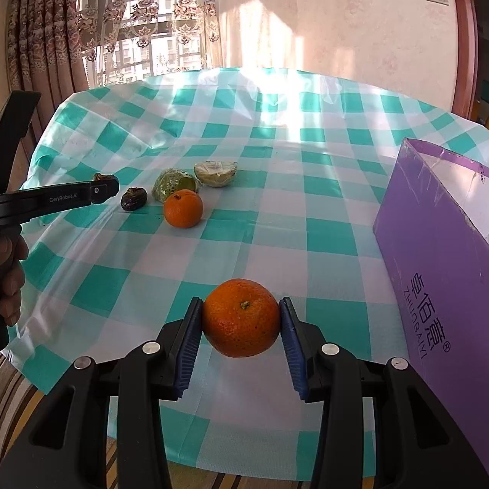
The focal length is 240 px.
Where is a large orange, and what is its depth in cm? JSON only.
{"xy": [240, 319], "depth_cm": 10.1}
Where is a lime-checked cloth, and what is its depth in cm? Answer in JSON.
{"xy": [315, 143], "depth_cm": 45.2}
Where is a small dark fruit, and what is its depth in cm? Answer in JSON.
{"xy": [135, 197], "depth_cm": 28.6}
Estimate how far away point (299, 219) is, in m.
0.267
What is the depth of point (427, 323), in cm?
11.8
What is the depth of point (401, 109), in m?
0.412
